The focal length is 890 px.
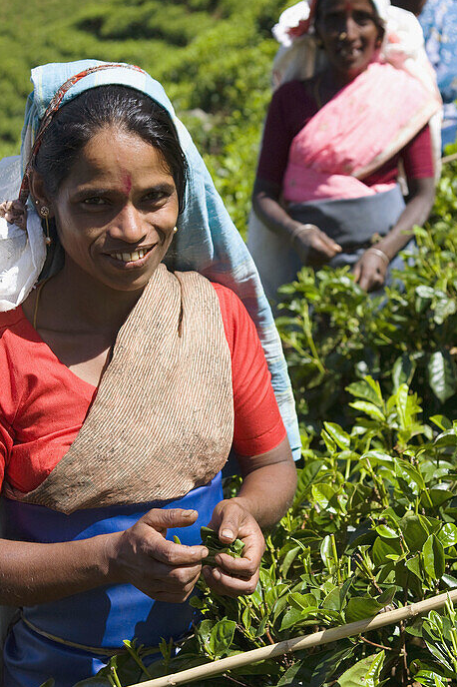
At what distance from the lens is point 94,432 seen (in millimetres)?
1379

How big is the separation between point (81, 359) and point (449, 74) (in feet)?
8.02

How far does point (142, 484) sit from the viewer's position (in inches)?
55.4

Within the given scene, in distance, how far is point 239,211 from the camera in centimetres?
370

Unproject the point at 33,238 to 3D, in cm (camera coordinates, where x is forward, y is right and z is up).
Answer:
(145, -32, 17)

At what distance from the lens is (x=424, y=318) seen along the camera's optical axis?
7.66 feet

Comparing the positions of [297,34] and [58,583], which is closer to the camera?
[58,583]

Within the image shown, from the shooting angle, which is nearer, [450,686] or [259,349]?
[450,686]

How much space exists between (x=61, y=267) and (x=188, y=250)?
23 cm

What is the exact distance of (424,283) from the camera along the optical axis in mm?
2361

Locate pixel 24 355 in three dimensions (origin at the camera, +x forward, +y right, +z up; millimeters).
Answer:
(1401, -320, -19)

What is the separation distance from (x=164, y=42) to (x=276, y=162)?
2756 centimetres

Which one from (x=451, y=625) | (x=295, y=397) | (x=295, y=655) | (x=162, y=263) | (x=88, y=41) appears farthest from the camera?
(x=88, y=41)

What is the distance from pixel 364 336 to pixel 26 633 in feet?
3.93

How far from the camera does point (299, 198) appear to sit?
266 cm

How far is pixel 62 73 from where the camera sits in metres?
1.41

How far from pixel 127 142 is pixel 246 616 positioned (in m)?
0.75

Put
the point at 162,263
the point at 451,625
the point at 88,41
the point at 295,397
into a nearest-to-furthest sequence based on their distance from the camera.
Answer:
the point at 451,625, the point at 162,263, the point at 295,397, the point at 88,41

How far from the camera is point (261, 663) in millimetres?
1317

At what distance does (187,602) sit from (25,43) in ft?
133

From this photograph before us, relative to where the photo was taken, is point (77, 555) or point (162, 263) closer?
point (77, 555)

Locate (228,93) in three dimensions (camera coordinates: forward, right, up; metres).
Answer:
(8.12, 0.00, 2.29)

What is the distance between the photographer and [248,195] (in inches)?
147
